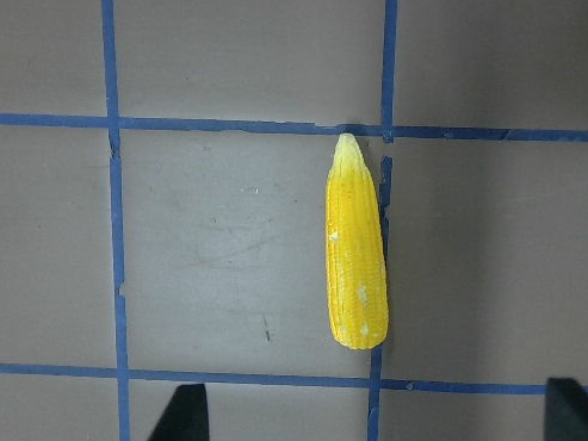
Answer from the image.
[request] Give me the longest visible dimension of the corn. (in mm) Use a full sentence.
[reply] End to end, the corn spans about 183 mm.
